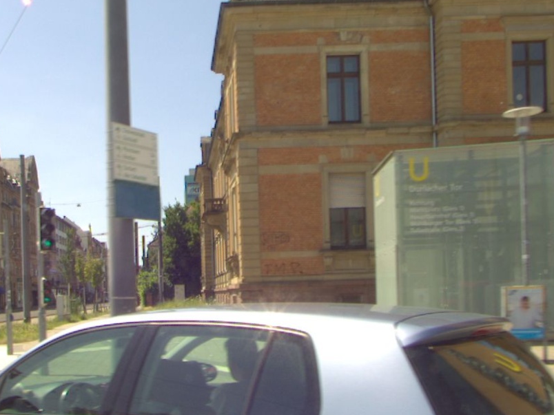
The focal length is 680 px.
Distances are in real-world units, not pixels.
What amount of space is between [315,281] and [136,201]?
604 inches

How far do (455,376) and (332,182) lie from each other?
22792mm

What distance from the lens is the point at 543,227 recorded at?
15813 mm

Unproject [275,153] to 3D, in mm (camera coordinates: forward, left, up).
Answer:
(24550, 115, 1789)

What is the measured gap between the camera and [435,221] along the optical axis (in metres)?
15.7

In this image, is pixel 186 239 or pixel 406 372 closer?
pixel 406 372

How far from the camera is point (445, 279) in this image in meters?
15.6

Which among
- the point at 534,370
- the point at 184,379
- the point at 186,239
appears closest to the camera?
the point at 184,379

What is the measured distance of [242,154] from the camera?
24249mm

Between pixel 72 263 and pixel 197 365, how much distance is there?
4247 cm

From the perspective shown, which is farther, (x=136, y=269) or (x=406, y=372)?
(x=136, y=269)

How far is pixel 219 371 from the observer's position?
2955mm

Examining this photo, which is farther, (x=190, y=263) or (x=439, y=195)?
(x=190, y=263)

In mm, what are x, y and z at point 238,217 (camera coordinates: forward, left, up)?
(25591, 1495, -369)

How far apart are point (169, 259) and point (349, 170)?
45.9 m

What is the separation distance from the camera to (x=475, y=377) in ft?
7.38

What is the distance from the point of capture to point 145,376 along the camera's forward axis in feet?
8.95

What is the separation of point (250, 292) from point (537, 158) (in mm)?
10828

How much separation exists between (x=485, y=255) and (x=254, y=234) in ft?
32.5

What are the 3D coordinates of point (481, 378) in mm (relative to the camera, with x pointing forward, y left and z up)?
(2252, -646, -531)

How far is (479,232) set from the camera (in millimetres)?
15809

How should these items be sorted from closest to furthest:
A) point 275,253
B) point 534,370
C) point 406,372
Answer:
point 406,372 < point 534,370 < point 275,253

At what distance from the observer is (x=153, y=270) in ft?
237
